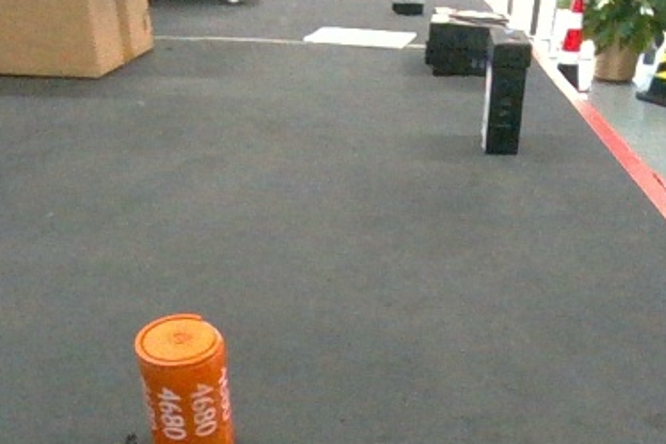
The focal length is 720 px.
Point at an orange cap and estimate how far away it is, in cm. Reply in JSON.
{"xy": [184, 396], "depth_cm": 36.7}
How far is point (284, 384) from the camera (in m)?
0.47
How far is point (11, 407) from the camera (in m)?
0.45
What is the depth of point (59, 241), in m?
0.66
